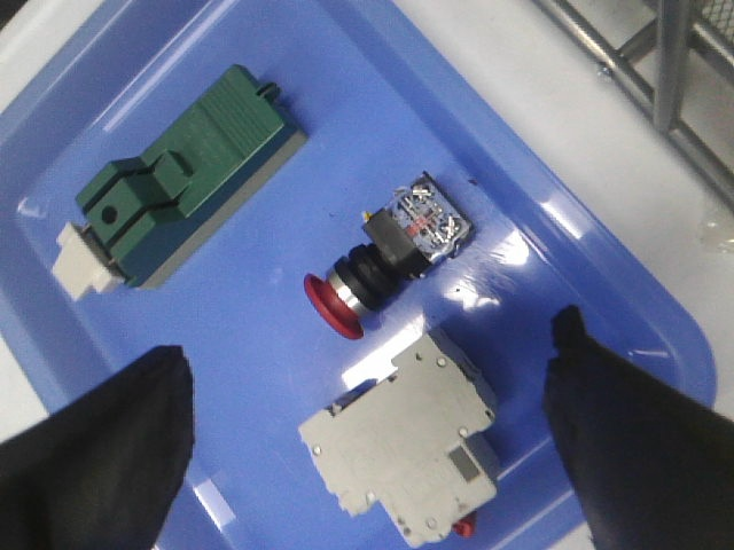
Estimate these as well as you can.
pixel (190,292) camera distance (m): 0.304
range to pixel (174,277) (m): 0.308
viewer distance to pixel (622,234) (m): 0.252
pixel (282,277) depth estimate (m): 0.290
camera-to-pixel (266,398) distance (m): 0.290
pixel (671,75) vs pixel (625,26) farther: pixel (625,26)
distance pixel (622,234) to pixel (174,277) (m): 0.226
